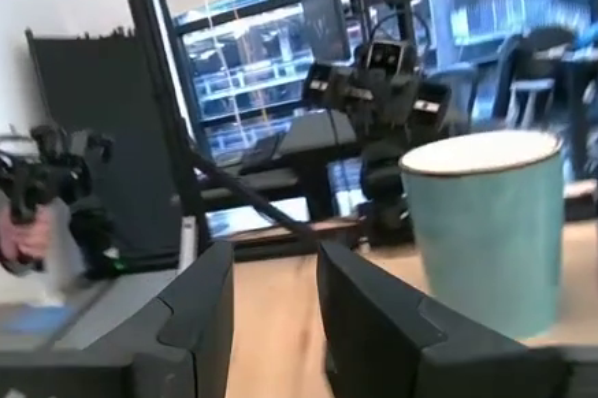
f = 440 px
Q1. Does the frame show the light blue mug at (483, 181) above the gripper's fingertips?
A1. Yes.

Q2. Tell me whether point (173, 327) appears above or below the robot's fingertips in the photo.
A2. Below.

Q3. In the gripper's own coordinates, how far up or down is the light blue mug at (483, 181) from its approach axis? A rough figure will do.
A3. Down by 31 mm.

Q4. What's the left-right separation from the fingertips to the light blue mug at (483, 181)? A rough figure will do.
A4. Right by 128 mm.

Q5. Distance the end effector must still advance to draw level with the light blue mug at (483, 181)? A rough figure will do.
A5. Roughly 139 mm.

